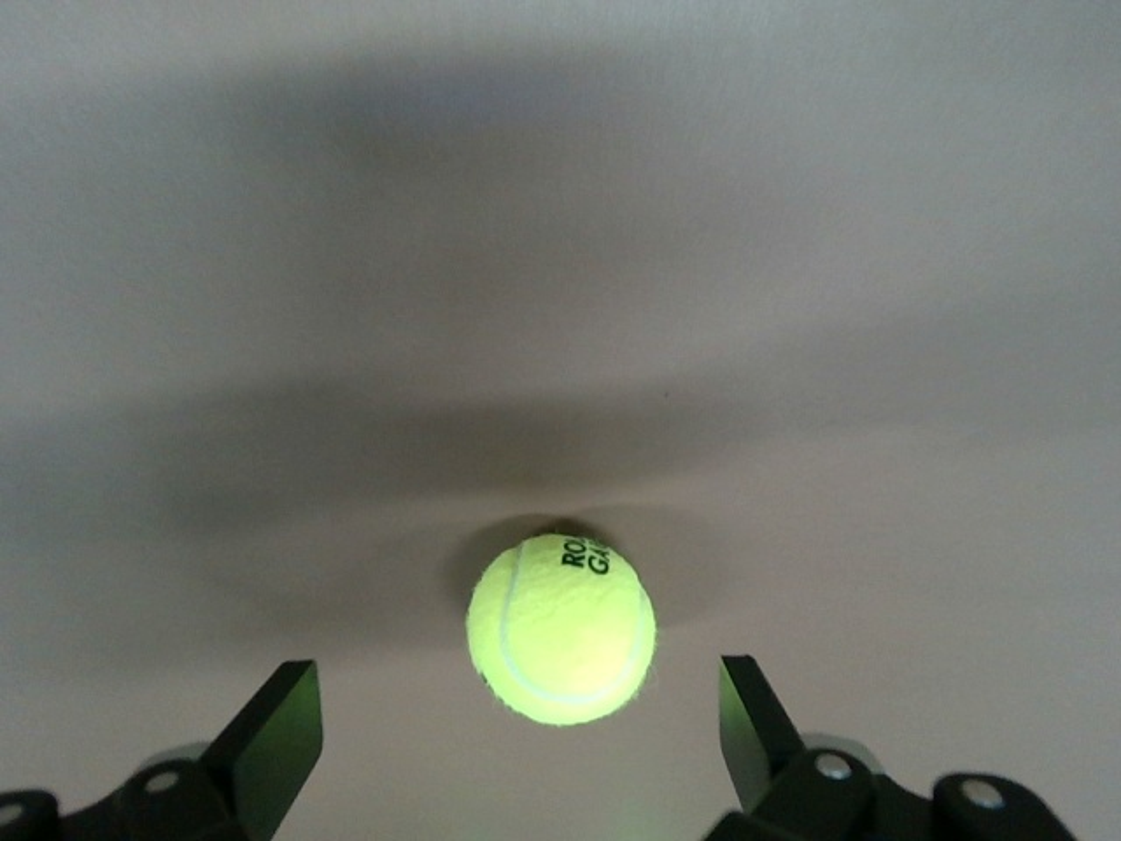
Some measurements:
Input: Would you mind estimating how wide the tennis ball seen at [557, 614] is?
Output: Probably around 6.7 centimetres.
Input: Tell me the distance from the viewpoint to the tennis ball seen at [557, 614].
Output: The tennis ball seen at [557, 614] sits about 22.8 centimetres away.
